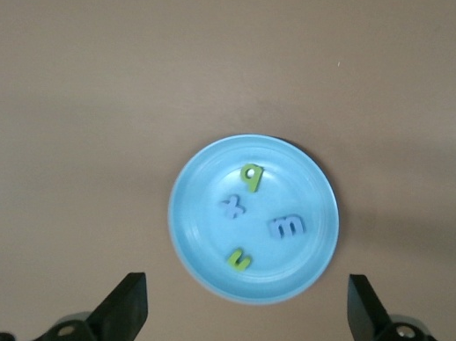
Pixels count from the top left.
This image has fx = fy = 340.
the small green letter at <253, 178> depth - 407 mm
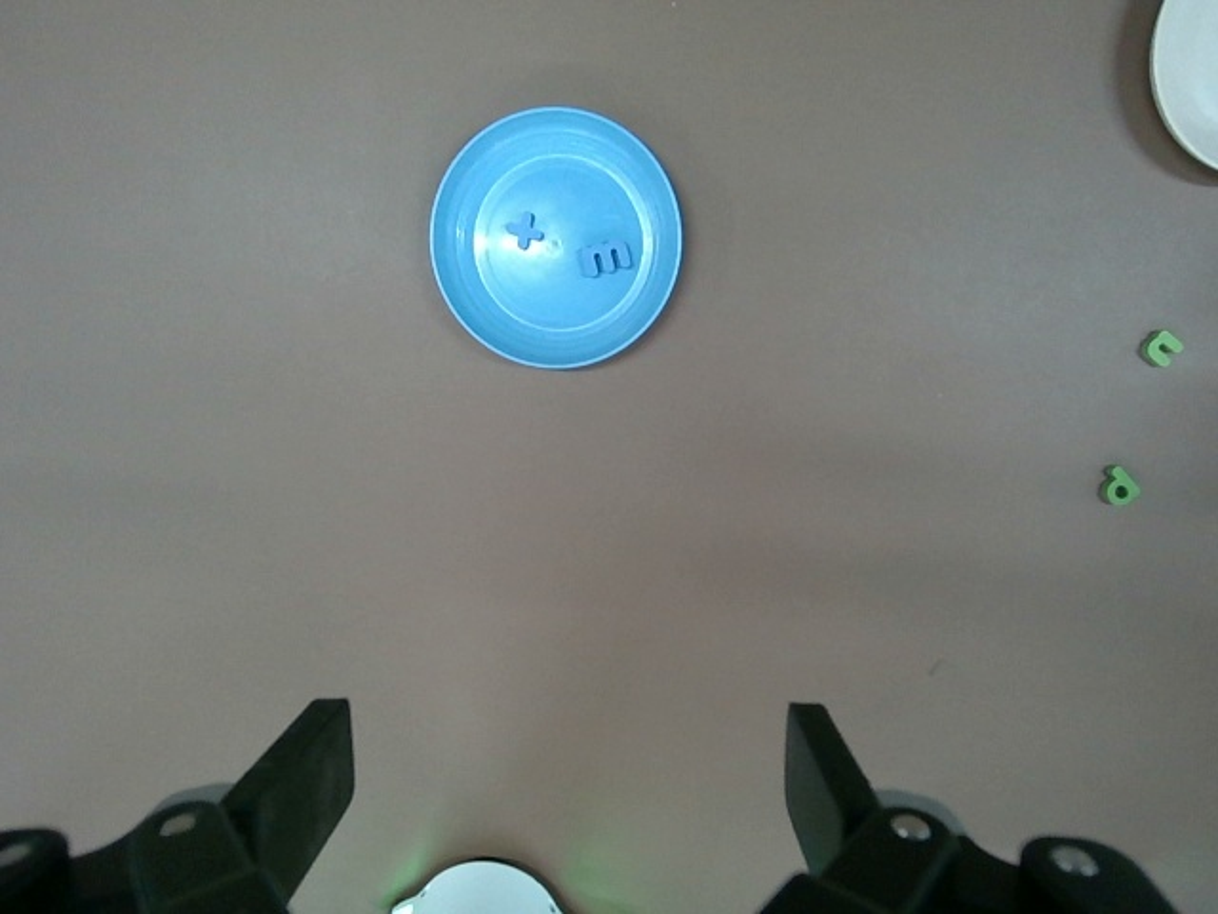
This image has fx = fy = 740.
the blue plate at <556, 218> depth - 594 mm
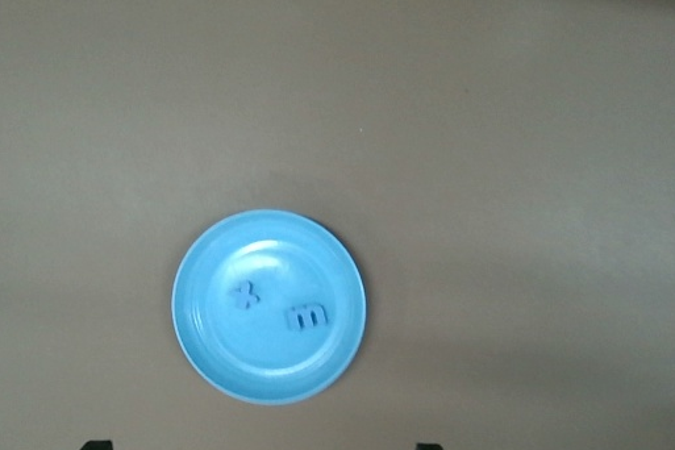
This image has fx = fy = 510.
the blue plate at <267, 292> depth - 539 mm
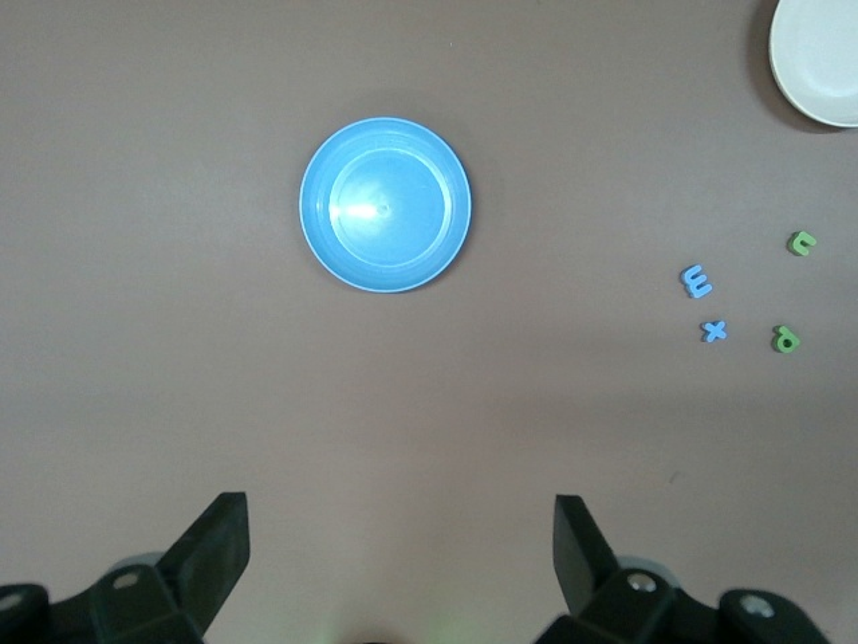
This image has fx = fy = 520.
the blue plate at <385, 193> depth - 617 mm
